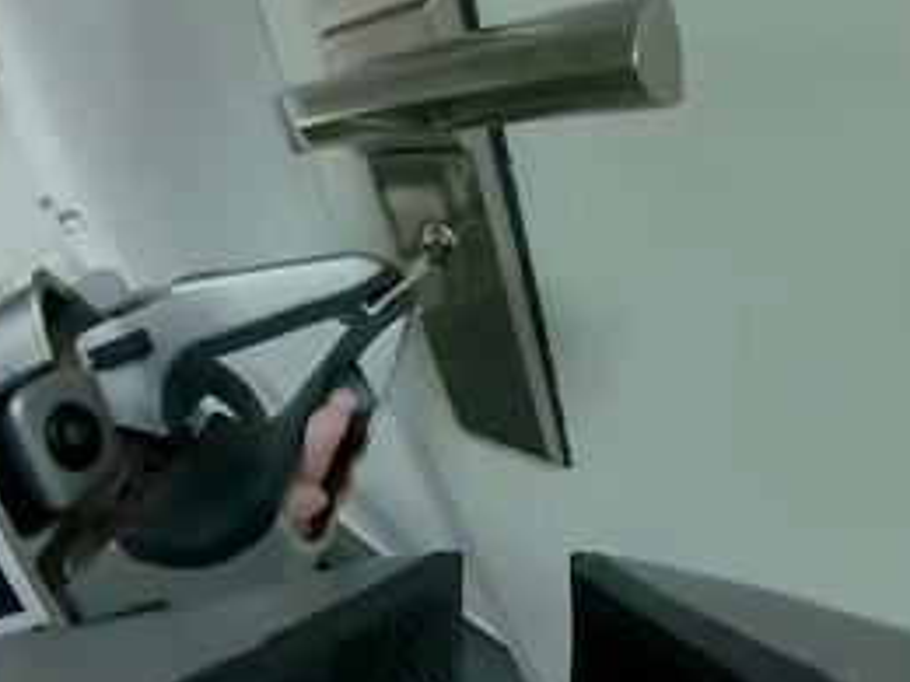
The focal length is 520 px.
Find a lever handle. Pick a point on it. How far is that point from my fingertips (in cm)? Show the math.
Where the fingertips would meet: pixel (480, 541), depth ≈ 10.7 cm
Lever handle: pixel (495, 64), depth ≈ 9.8 cm
Forward = object depth - fingertip depth = 9.8 - 10.7 = -0.9 cm
Right of the fingertips ≈ 0.3 cm
Down from the fingertips ≈ -9.8 cm
Distance = √(forward² + right² + down²) = √((-0.9)² + 0.3² + (-9.8)²) = 9.8 cm
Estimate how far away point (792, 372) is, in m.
0.171
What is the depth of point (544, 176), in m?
0.192
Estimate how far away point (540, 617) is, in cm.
46.9
